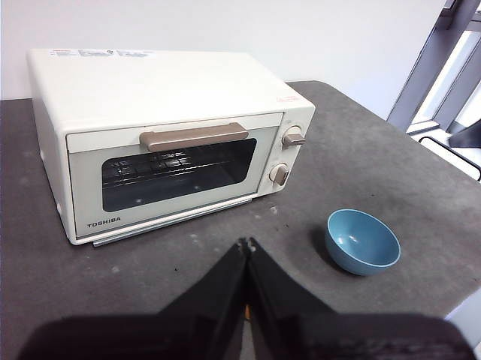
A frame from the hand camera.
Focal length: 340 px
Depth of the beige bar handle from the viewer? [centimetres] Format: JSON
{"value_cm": 39.5}
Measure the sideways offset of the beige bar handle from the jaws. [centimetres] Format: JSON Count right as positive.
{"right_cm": -8.0}
